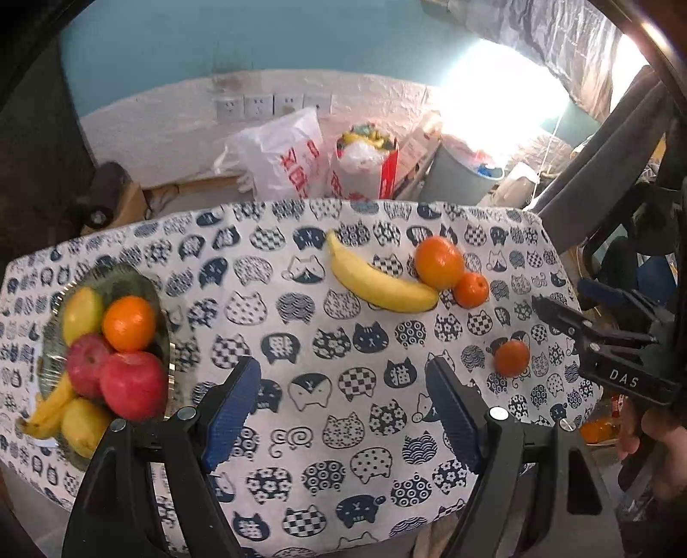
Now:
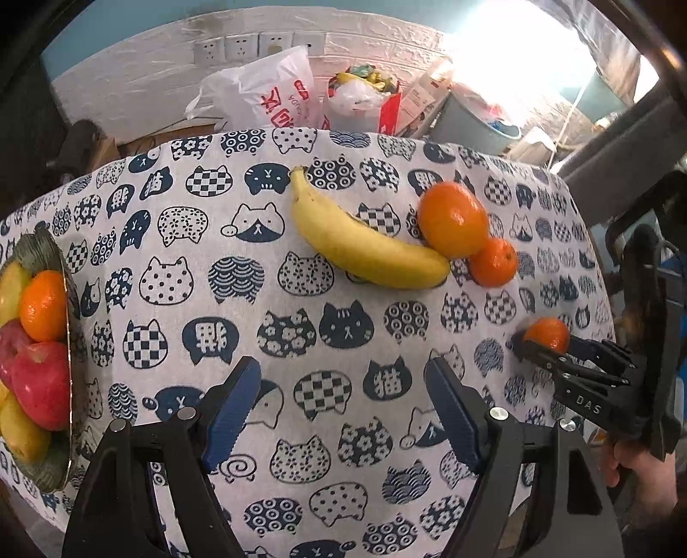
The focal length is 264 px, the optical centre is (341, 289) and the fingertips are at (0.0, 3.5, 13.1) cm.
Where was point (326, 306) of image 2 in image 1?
[356, 325]
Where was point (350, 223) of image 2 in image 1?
[369, 270]
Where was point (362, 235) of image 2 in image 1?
[377, 278]
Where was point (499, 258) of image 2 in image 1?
[473, 287]
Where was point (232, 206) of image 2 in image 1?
[287, 257]
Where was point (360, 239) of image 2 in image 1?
[377, 281]
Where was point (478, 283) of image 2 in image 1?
[461, 306]
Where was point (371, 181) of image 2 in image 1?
[381, 238]
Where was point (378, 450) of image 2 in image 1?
[397, 423]
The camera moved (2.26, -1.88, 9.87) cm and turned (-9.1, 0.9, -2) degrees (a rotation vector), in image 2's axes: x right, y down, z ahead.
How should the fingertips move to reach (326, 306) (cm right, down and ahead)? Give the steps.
In image 1: (356, 325)
Lens distortion: small
Without the rotation = (356, 325) rotated by (9.1, -0.9, 2) degrees = (351, 283)
Disparity in x = 351 - 326 = 25 px
Pixels from centre = 351 - 341 = 10 px
Depth = (focal length * move right - pixels from centre * move ahead) / disparity = (264 * 2.26 - 10 * 9.87) / 25 = (596.64 - 98.7) / 25 = 497.94 / 25 = 19.9 cm
Right of the camera = (x - centre x) * depth / focal length = (326 - 341) * 19.9 / 264 = -1.1 cm
Down from the camera = (y - centre y) * depth / focal length = (306 - 289) * 19.9 / 264 = 1.3 cm
Offset = (right, down, depth) - fingertips = (-1.1, 1.3, 19.9) - (0.0, 3.5, 13.1) = (-1.1, -2.2, 6.8) cm
Between the fingers? no
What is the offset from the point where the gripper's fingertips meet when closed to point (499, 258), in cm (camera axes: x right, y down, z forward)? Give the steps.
In image 1: (473, 287)
Lens distortion: too large to triangulate
Depth by eye ≈ 20.3 cm
Right of the camera ≈ 14.0 cm
Down from the camera ≈ -2.8 cm
Offset = (right, down, depth) - fingertips = (14.0, -2.8, 20.3) - (0.0, 3.5, 13.1) = (14.0, -6.3, 7.2) cm
Between the fingers? no
